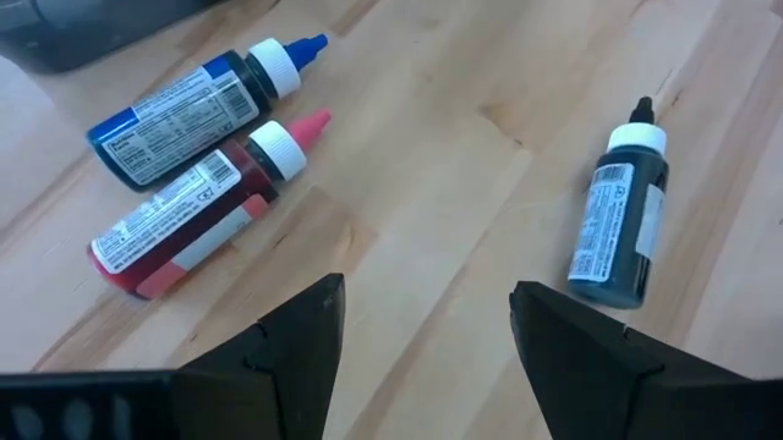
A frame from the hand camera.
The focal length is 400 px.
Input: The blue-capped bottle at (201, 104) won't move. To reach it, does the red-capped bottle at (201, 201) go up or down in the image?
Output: up
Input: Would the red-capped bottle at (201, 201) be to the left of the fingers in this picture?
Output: Yes.
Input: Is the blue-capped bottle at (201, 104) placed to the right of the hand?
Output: No.
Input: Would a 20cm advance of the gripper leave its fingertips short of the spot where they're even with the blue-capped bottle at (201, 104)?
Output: No.
